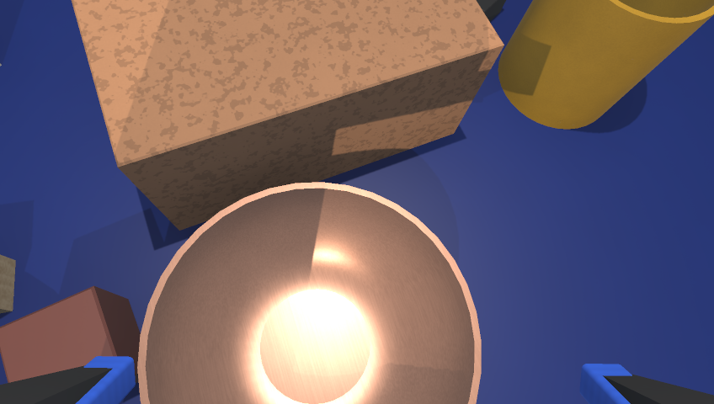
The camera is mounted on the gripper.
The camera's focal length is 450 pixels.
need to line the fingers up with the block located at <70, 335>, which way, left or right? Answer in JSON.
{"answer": "left"}
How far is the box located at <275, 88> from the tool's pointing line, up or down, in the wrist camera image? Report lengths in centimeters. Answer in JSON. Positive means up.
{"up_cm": 7.7}
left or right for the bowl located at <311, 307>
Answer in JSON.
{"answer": "left"}
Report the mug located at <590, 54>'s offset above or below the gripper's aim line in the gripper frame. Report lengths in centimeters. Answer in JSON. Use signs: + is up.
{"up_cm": 9.8}
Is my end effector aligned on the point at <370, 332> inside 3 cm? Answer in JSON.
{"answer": false}
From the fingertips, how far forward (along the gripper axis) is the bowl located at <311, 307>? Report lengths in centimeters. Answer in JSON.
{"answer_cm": 11.7}
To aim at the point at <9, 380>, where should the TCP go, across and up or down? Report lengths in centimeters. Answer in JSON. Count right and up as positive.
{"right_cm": -13.6, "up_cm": -3.7}
